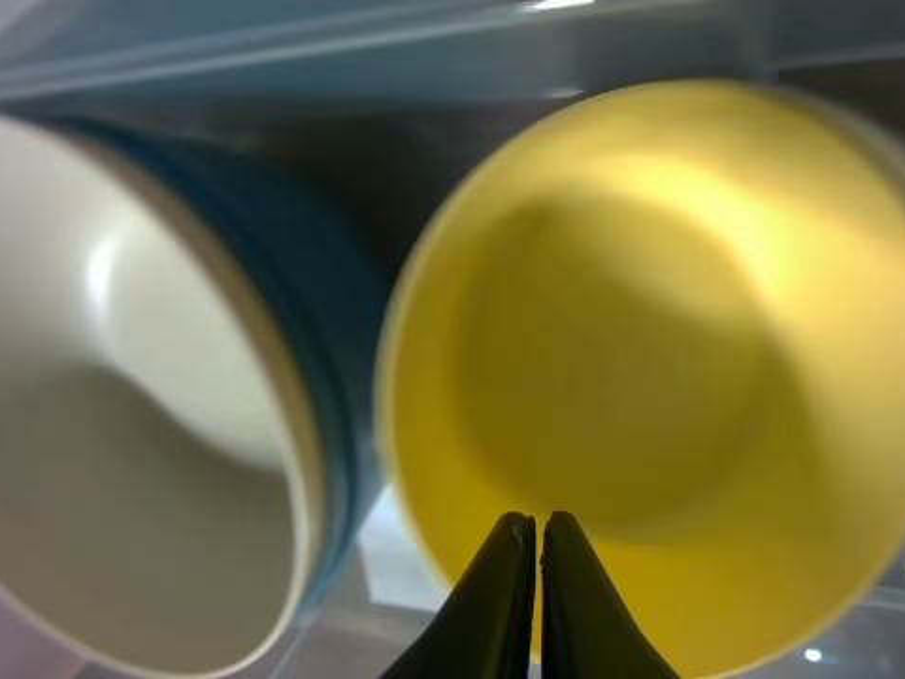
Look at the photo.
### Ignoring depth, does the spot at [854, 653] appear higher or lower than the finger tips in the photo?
Lower

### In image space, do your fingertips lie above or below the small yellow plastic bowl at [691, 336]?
Below

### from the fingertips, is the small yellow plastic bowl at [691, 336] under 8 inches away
Yes

